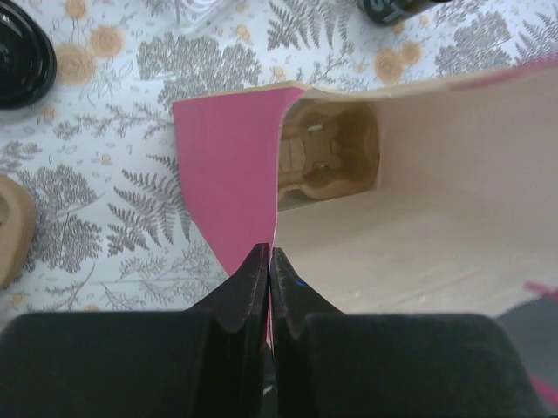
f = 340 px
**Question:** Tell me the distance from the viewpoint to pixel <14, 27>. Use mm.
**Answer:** 279 mm.

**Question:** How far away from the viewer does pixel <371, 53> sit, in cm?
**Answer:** 43.3 cm.

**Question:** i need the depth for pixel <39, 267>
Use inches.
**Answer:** 13.0 in.

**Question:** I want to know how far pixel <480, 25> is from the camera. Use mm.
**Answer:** 487 mm.

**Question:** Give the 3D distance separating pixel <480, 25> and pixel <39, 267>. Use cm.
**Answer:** 63.9 cm.

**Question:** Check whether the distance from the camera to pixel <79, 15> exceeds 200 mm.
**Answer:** Yes.

